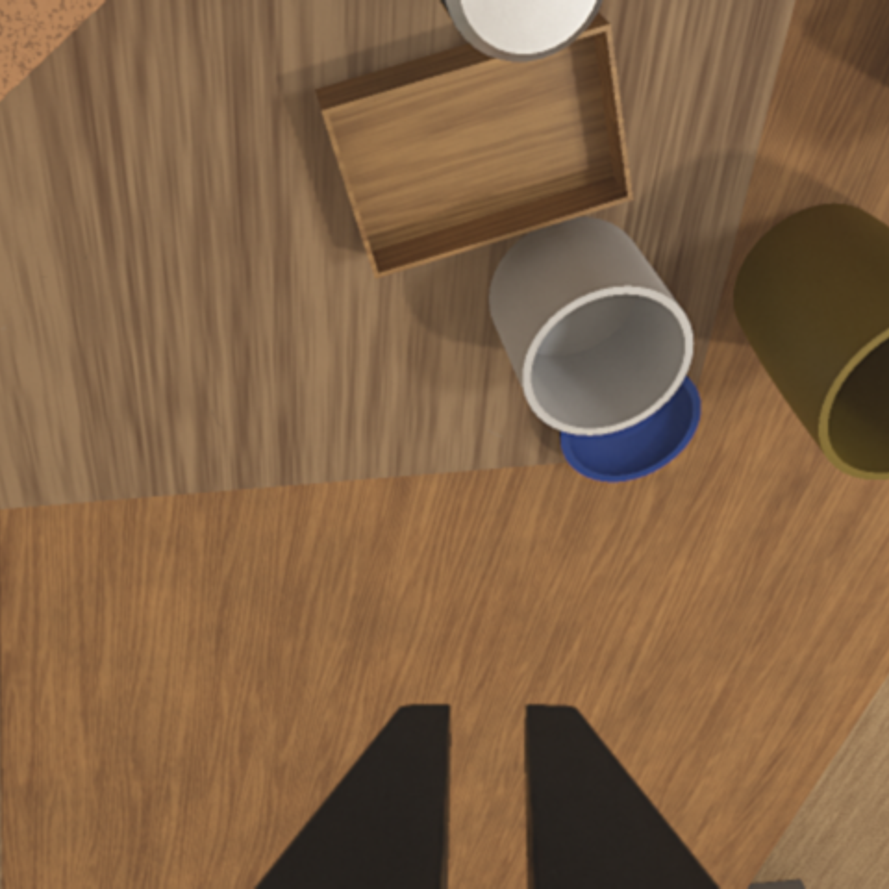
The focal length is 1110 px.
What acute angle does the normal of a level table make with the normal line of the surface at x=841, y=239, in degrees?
~87 degrees
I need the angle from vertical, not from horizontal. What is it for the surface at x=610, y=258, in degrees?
~1 degree
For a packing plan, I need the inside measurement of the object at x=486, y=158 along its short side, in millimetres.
~80 millimeters
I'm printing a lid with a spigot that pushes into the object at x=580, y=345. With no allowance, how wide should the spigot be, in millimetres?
~76 millimeters
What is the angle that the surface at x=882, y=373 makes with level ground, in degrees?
~87 degrees
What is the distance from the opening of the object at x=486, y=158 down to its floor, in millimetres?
~22 millimeters
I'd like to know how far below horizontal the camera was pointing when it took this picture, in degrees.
~50 degrees
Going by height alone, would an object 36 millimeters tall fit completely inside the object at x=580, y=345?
Yes
